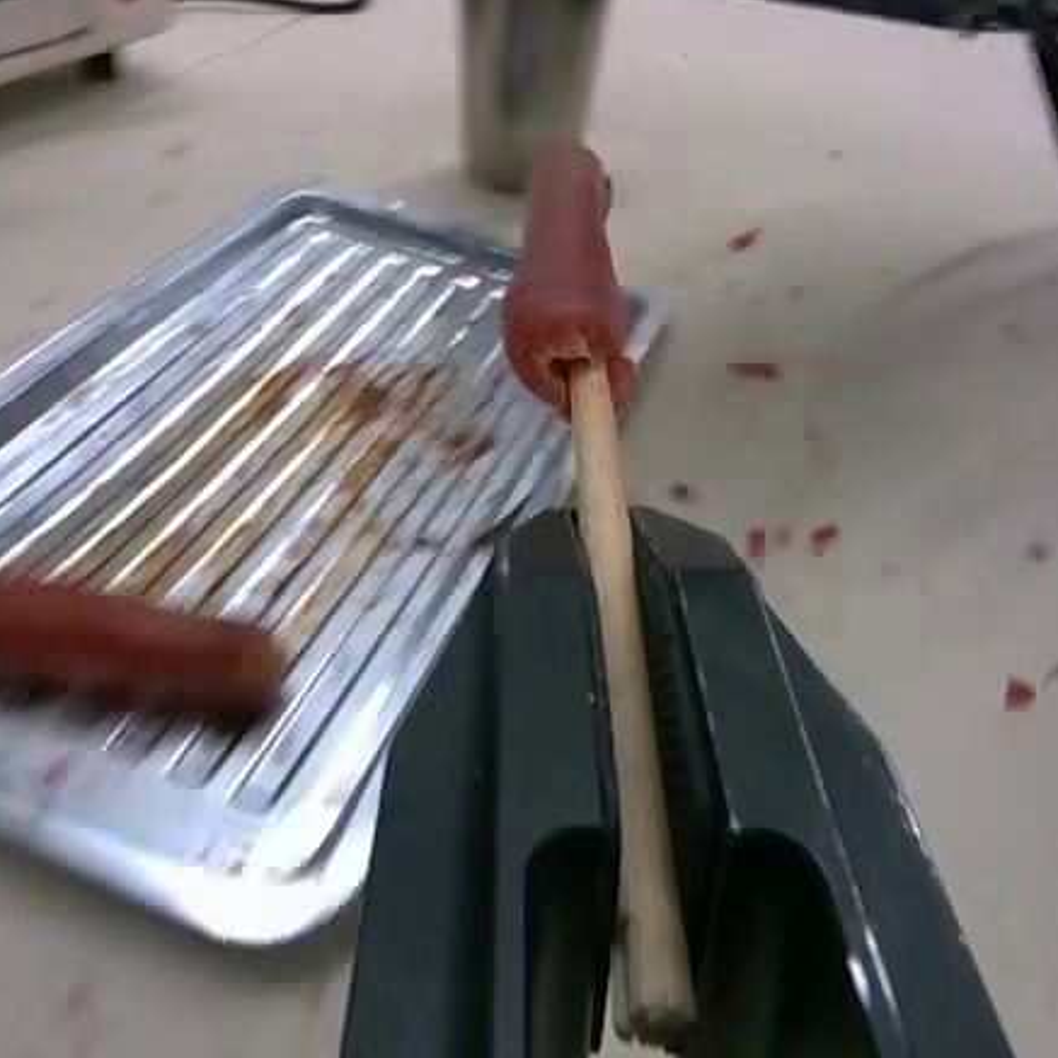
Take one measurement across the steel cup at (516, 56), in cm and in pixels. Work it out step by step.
Actual size: about 5.1 cm
Endpoints: (461, 56), (596, 56)
Size in the image = 596 - 461 = 135 px
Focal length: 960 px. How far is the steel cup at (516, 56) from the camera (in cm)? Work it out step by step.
Distance = focal length * actual size / size in the image = 960 * 5.1 / 135 = 36.3 cm
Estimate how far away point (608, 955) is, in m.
0.062
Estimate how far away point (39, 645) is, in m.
0.172
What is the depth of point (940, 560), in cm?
22.9
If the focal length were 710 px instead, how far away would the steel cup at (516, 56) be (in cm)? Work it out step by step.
Distance = focal length * actual size / size in the image = 710 * 5.1 / 135 = 26.8 cm
